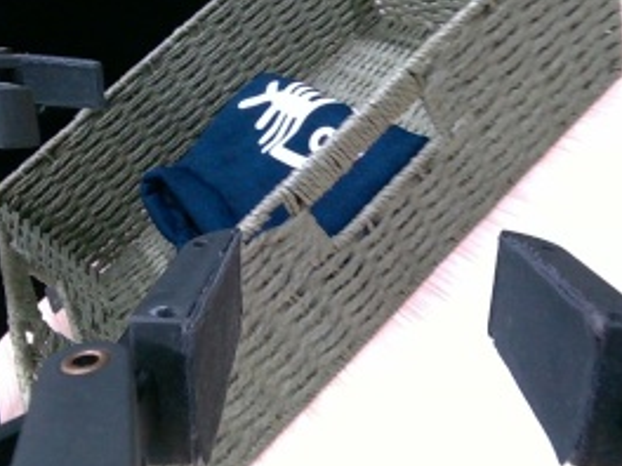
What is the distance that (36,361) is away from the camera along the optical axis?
254 mm

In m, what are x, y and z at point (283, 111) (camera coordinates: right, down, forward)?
(-0.021, -0.093, 0.393)

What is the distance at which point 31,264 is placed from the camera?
34.9cm

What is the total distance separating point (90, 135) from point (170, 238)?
4.45 inches

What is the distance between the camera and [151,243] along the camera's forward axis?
460 mm

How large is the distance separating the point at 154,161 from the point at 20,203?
11.1cm

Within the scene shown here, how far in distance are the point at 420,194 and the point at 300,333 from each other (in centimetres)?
9.8

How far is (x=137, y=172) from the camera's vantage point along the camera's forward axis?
1.476ft

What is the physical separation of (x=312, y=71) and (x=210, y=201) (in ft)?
0.68

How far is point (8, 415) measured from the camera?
417 mm

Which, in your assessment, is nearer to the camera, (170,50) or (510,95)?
(510,95)

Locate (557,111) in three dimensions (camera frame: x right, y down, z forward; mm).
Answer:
(151, -74, 310)

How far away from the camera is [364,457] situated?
262 mm

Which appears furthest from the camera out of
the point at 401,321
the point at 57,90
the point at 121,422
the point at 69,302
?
the point at 69,302

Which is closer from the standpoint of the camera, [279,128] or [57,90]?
[57,90]

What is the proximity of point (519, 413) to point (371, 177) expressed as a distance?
15.4 centimetres

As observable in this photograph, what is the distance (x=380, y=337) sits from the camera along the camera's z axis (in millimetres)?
299

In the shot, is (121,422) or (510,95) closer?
(121,422)

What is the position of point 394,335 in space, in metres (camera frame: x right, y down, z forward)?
(0.048, 0.059, 0.296)

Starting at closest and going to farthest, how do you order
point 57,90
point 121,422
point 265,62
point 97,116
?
point 121,422 → point 57,90 → point 97,116 → point 265,62

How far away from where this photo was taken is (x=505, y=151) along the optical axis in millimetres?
300

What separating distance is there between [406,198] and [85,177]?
11.25 inches

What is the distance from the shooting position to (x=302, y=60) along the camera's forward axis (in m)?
0.49
